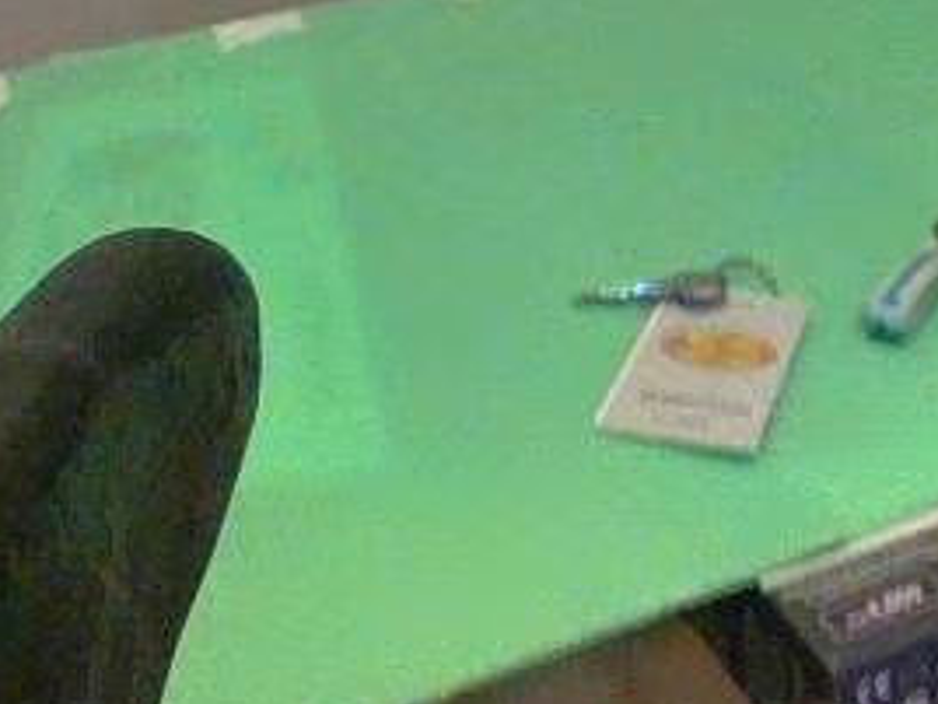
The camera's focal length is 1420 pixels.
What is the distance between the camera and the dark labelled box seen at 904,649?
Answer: That's 0.365 m.
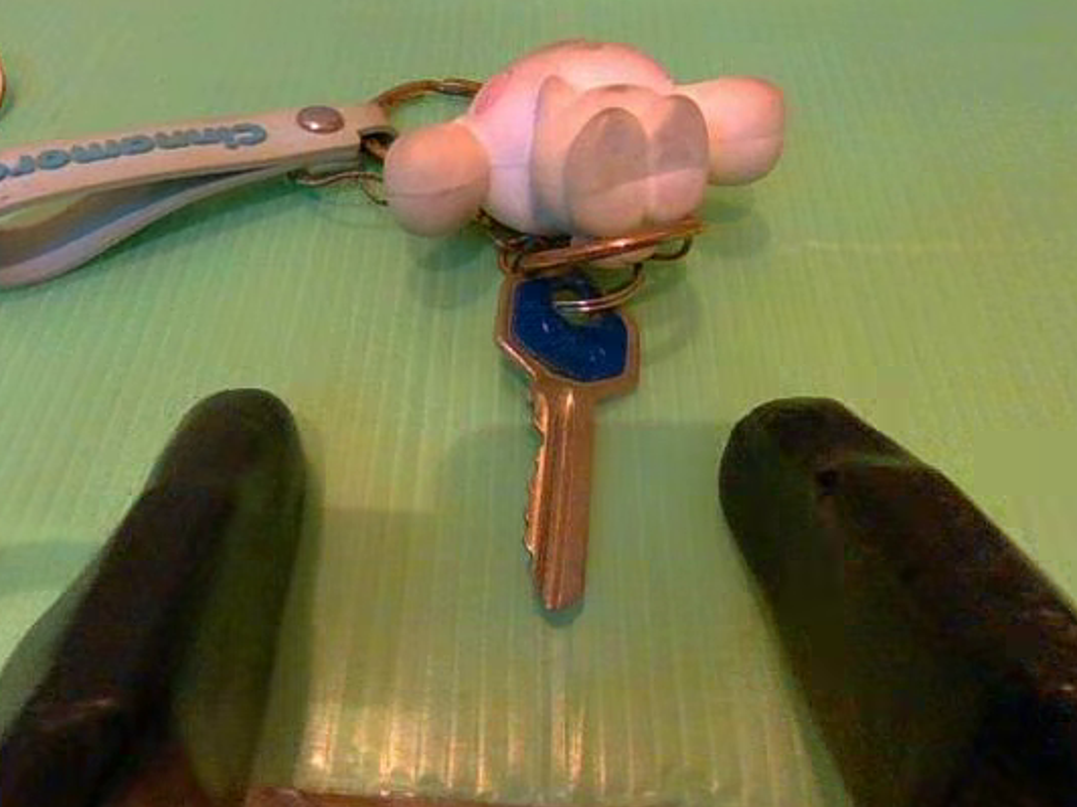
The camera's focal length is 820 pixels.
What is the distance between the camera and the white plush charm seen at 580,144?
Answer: That's 0.097 m.
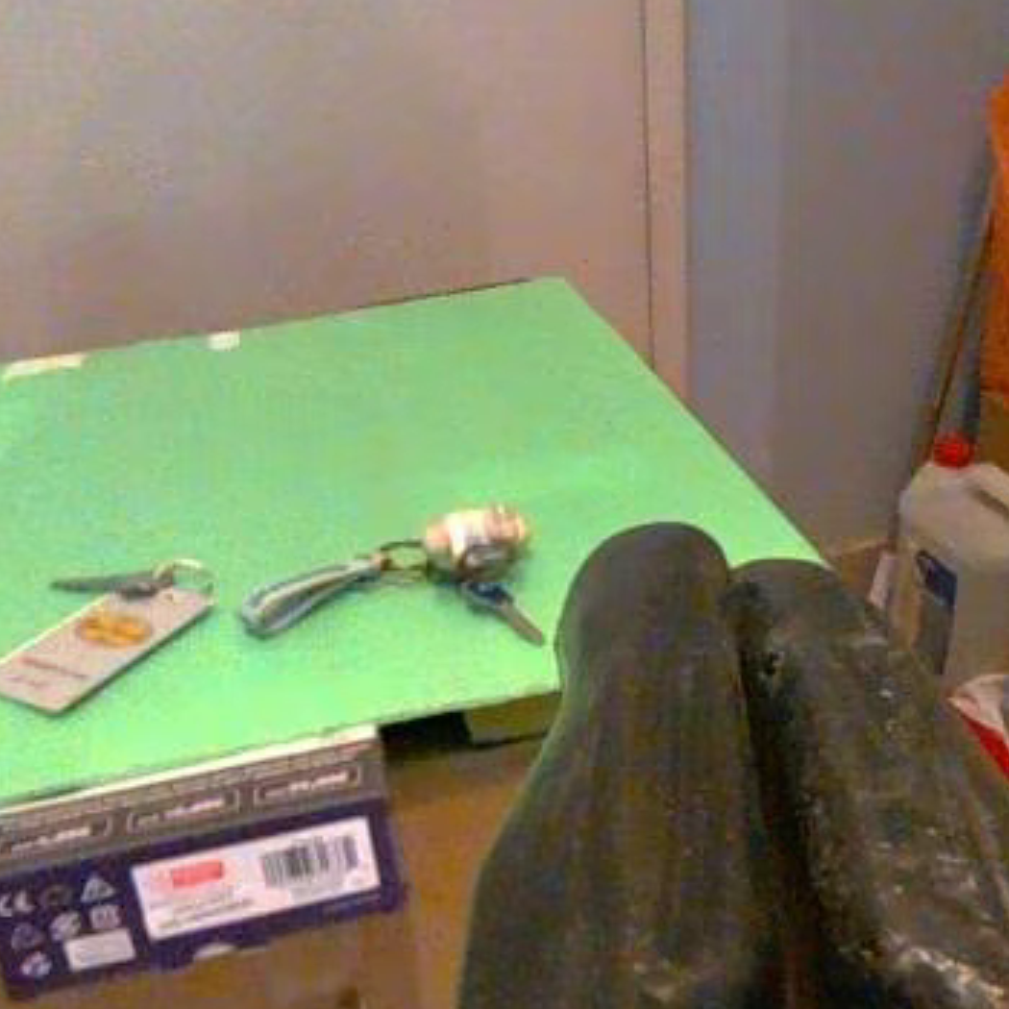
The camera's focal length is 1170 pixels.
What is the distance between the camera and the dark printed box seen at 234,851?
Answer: That's 0.373 m.
